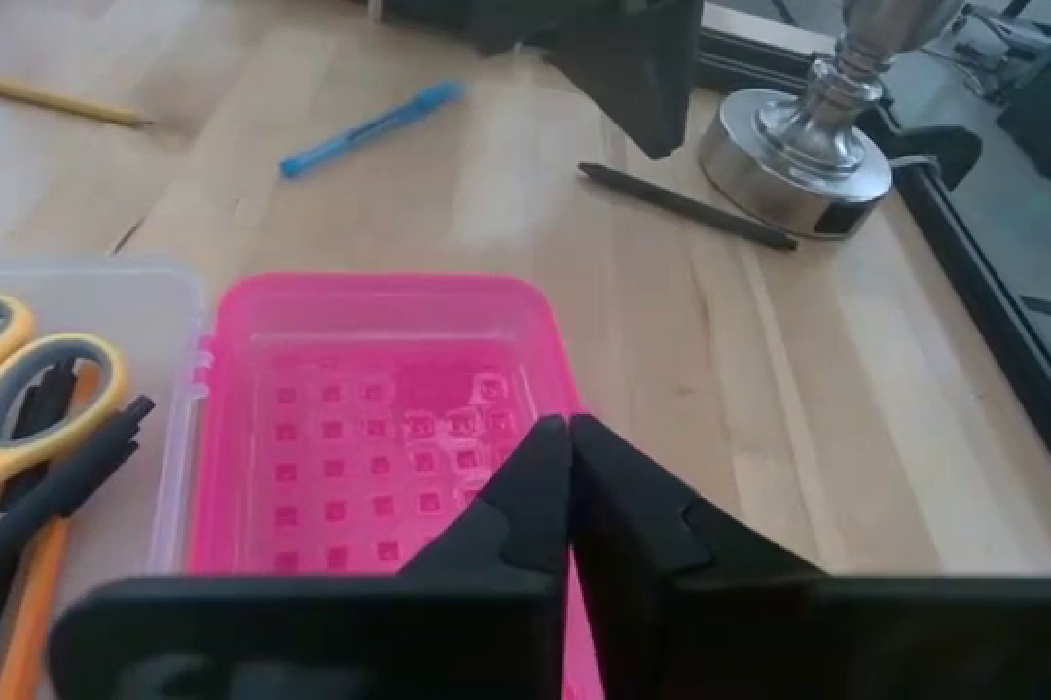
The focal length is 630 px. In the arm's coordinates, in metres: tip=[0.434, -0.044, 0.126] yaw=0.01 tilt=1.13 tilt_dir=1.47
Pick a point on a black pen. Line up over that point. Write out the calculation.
Black pen: at (627, 185)
Going straight down, the gripper lands at: (455, 677)
Gap right in the image ≈ 0.088 m
Gap up in the image ≈ 0.285 m
Image right, in the arm's axes = (cos(yaw), sin(yaw)) = (cos(0.01), sin(0.01)) = (1.000, 0.010)
Image up, in the arm's axes = (-sin(yaw), cos(yaw)) = (-0.010, 1.000)
Move = gap right × image right + gap up × image up = 0.088 × (1.000, 0.010) + 0.285 × (-0.010, 1.000) = (0.085, 0.286) m
Goal = tip + move = (0.434, -0.044) + (0.085, 0.286) = (0.519, 0.242) m
Distance to move = √(0.085² + 0.286²) = 0.298 m
Lined up already (within 0.02 m)? 0.298 ≥ 0.02, so no
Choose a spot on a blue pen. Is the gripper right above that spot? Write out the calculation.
Blue pen: at (442, 94)
Going straight down, the gripper lands at: (455, 677)
Gap right in the image ≈ -0.035 m
Gap up in the image ≈ 0.347 m
Image right, in the arm's axes = (cos(yaw), sin(yaw)) = (cos(0.01), sin(0.01)) = (1.000, 0.010)
Image up, in the arm's axes = (-sin(yaw), cos(yaw)) = (-0.010, 1.000)
Move = gap right × image right + gap up × image up = -0.035 × (1.000, 0.010) + 0.347 × (-0.010, 1.000) = (-0.038, 0.347) m
Goal = tip + move = (0.434, -0.044) + (-0.038, 0.347) = (0.396, 0.303) m
Distance to move = √((-0.038)² + 0.347²) = 0.349 m
Lined up (within 0.02 m)? 0.349 ≥ 0.02, so no
